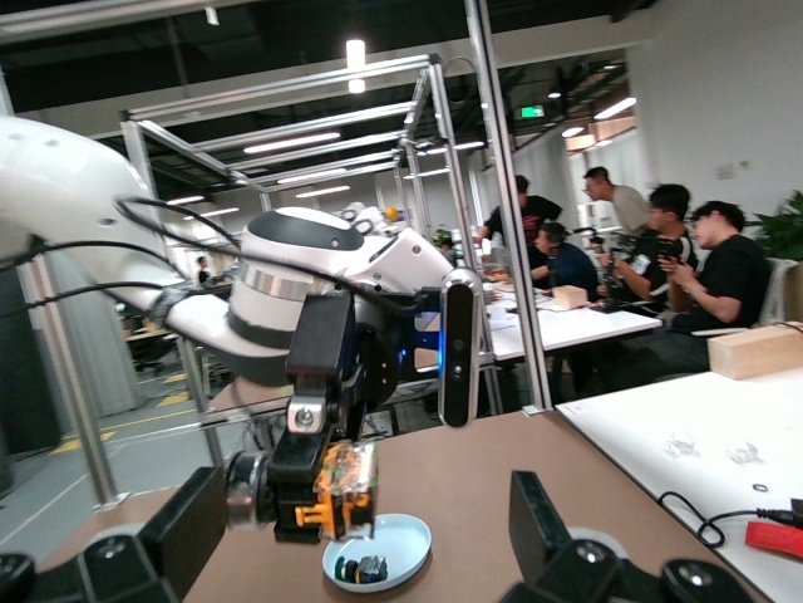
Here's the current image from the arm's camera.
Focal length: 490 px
[request] My camera shows the switch near (336, 489); should I move up or down in this frame to point straight at it?
[reply] Down
[request] depth of the switch near (336, 489)
Report lengths in cm.
[reply] 25.9 cm
[request] Horizontally speaking, is the switch near (336, 489) right of the tool tip? (Y/N)
[reply] N
